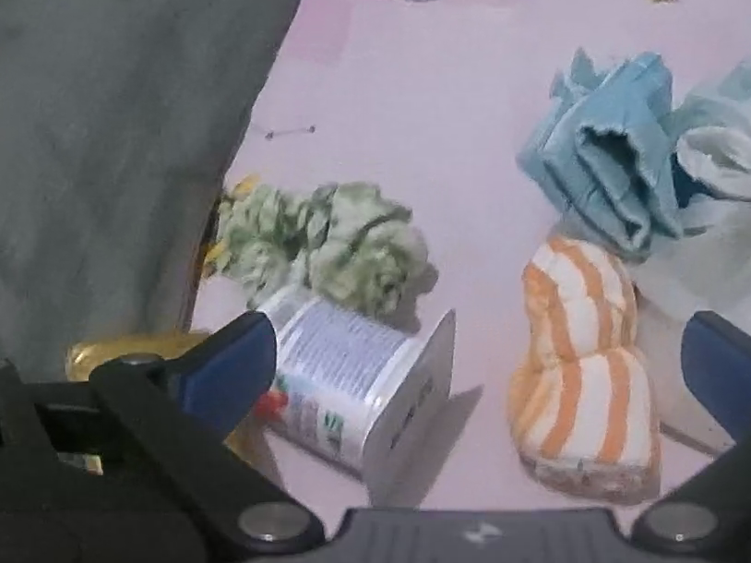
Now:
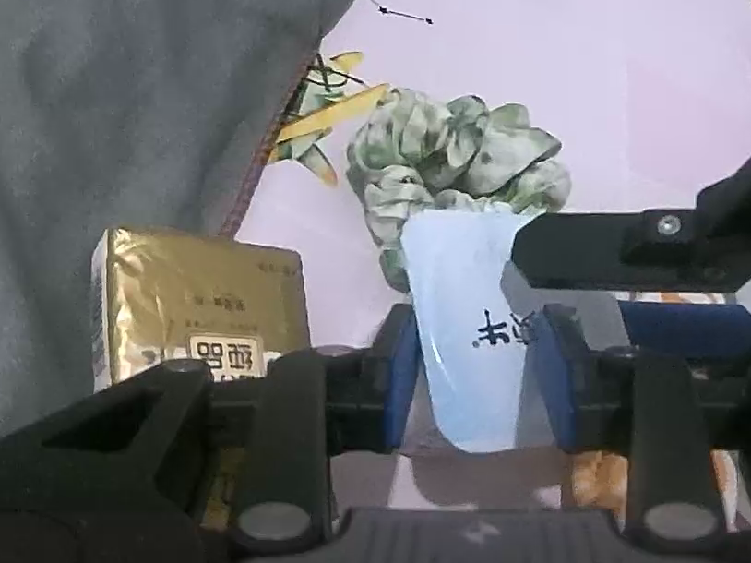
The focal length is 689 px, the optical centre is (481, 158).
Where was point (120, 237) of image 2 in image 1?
[76, 351]
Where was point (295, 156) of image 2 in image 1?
[220, 270]
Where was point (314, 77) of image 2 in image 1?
[223, 207]
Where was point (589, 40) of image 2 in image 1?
[462, 87]
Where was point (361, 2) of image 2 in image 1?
[251, 134]
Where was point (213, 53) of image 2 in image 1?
[130, 212]
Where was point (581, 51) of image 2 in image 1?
[456, 99]
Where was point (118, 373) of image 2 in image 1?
hidden
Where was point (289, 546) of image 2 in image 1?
on the gripper
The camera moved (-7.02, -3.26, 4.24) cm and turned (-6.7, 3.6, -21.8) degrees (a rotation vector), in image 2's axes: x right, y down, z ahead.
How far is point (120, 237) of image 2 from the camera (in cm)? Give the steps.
Same point in image 1: (76, 351)
Lens distortion: too large to triangulate
Depth: about 14.5 cm
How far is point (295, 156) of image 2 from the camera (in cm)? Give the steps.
Same point in image 1: (220, 270)
Lens distortion: too large to triangulate
Depth: about 23.3 cm
